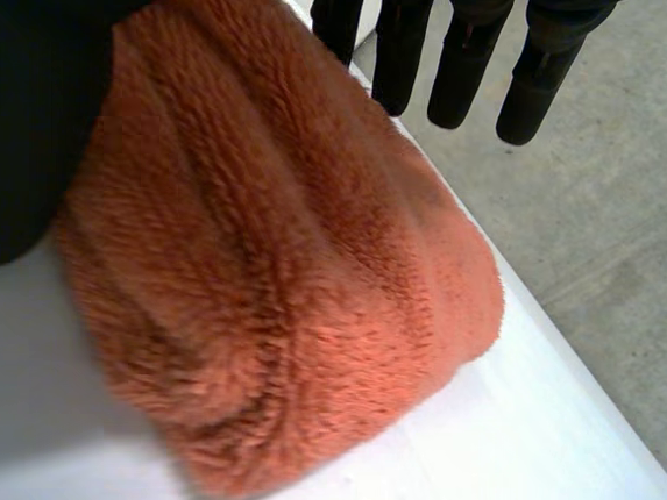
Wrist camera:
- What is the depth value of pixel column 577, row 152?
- 64.0 cm.
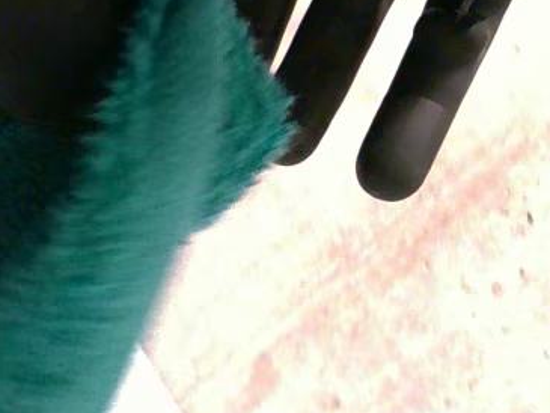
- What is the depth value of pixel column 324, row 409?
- 63.9 cm.
